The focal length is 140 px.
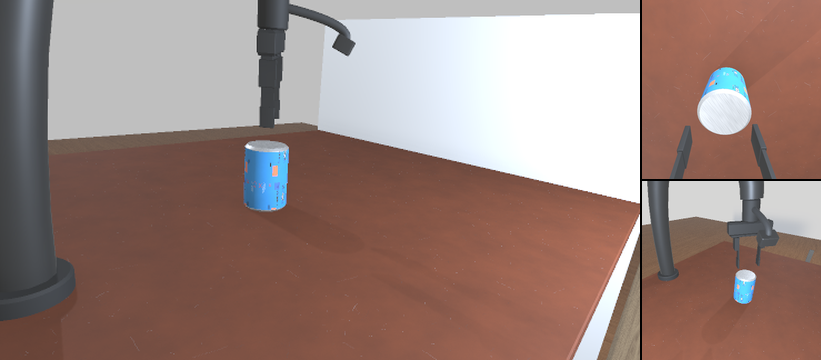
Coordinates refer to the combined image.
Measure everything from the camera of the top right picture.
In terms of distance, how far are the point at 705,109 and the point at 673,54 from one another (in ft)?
0.474

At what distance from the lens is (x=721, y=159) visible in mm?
377

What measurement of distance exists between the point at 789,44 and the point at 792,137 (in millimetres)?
216

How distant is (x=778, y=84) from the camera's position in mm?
288

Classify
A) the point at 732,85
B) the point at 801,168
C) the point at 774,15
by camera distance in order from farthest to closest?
the point at 801,168
the point at 774,15
the point at 732,85

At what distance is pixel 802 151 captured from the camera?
36.1cm

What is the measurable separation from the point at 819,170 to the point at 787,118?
0.200 m

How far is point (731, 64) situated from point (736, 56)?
0.018 meters

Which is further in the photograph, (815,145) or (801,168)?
(801,168)

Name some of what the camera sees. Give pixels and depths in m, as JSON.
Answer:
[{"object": "can", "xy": [724, 103], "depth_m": 0.179}]

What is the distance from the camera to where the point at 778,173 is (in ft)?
1.300

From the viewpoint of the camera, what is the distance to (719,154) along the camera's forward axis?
369mm

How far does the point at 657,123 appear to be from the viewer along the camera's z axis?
32.8 centimetres

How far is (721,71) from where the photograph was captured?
24.5cm

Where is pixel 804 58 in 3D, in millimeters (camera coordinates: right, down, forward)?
(134, -58, 266)

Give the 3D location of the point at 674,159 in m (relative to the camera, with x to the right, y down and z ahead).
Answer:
(-0.161, 0.194, 0.379)

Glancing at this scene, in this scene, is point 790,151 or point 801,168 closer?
point 790,151

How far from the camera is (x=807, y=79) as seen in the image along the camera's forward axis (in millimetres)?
283
